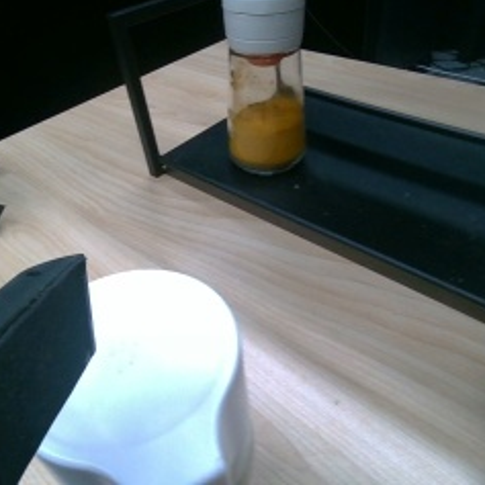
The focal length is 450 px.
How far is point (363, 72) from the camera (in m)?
0.566
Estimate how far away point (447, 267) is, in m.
0.285
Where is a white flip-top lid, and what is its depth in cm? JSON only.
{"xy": [265, 17], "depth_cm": 29.0}
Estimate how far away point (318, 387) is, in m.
0.243
